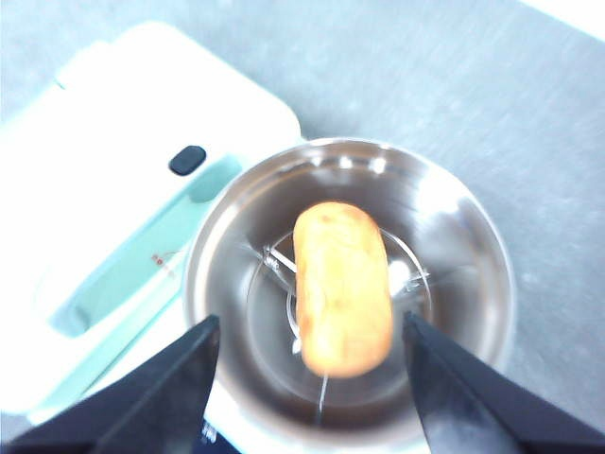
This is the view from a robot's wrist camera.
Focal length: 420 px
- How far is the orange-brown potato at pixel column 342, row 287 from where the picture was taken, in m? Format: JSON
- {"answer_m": 0.205}
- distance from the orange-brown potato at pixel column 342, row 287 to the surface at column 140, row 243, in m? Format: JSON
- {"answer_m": 0.130}
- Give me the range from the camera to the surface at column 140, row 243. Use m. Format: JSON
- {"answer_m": 0.258}
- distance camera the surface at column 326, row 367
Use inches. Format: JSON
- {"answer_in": 8.0}
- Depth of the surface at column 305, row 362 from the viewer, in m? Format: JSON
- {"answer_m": 0.207}
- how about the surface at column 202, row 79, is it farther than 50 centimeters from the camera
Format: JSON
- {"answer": false}
